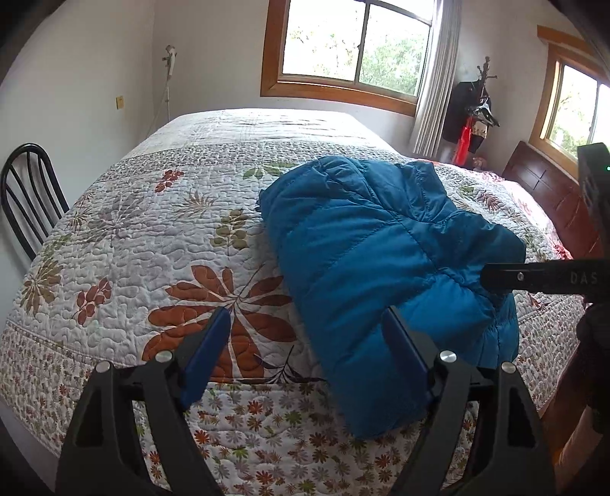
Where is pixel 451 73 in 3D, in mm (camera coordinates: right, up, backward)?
(1363, 1665, -1405)

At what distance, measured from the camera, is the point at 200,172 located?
0.480m

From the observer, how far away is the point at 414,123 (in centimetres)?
186.1

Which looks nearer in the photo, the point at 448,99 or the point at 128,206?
the point at 128,206

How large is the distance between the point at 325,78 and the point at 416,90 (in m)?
0.955

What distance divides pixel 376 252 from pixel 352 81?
2199 millimetres

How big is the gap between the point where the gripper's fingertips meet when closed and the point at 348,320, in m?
0.048

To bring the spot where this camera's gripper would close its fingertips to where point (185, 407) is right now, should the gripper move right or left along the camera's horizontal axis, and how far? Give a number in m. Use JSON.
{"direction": "left", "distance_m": 0.039}

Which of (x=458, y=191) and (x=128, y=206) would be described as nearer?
(x=128, y=206)

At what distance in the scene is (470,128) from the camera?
170.3cm

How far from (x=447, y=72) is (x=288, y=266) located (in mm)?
2441

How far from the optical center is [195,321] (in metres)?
0.227

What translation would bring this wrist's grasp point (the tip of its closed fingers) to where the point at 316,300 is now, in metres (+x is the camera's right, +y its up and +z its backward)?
(0.009, -0.006, -0.059)

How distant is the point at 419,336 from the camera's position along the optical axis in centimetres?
8.8

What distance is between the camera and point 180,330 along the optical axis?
0.705 ft

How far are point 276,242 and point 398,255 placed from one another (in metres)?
0.135

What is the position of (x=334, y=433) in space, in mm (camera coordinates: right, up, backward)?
(24, -157, -156)

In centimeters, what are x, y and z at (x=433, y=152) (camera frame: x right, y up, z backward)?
(130.6, 100.9, -200.3)

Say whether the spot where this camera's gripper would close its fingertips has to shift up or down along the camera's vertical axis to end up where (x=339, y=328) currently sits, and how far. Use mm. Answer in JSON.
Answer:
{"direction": "down", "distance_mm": 22}

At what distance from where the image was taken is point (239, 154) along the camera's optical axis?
1.841ft

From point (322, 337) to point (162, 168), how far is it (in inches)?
22.43

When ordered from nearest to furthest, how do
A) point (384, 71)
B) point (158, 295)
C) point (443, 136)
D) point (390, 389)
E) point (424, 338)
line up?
1. point (424, 338)
2. point (390, 389)
3. point (158, 295)
4. point (384, 71)
5. point (443, 136)

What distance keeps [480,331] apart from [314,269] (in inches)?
5.73

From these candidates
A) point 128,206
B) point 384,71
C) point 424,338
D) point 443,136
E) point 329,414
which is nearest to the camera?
point 424,338

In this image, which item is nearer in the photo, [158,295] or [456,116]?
[158,295]

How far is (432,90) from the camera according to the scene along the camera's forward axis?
1.555m

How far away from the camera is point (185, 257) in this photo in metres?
0.293
